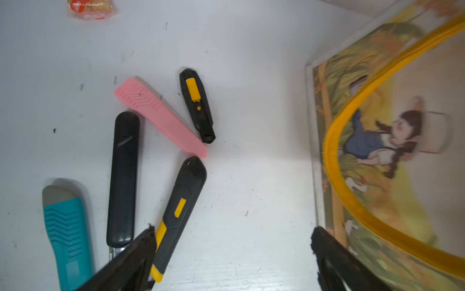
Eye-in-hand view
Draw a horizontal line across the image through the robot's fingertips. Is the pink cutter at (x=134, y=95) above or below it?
Above.
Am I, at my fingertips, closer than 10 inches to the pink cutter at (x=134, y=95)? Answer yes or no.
Yes.
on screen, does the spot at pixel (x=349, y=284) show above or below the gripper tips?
Below.
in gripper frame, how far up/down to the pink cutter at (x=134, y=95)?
1.7 inches up.
